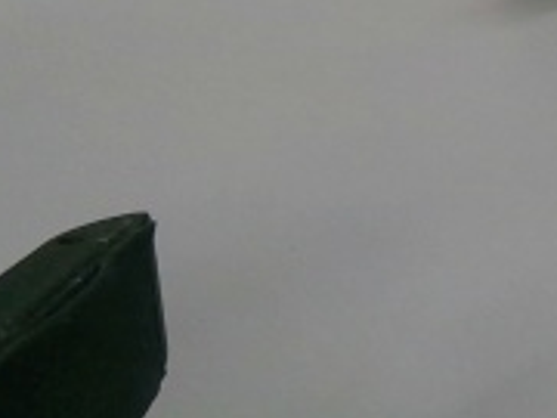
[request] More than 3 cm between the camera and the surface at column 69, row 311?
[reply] yes
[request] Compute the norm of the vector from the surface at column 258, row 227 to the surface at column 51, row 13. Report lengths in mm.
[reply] Straight line: 142 mm.
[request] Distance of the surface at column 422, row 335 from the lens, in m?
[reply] Estimated at 0.166 m.
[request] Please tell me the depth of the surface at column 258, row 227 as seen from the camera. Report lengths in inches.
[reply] The camera is 7.7 in from the surface at column 258, row 227.
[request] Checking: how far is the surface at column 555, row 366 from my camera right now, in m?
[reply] The camera is 0.157 m from the surface at column 555, row 366.
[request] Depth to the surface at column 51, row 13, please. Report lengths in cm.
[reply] I'd estimate 27.9 cm.
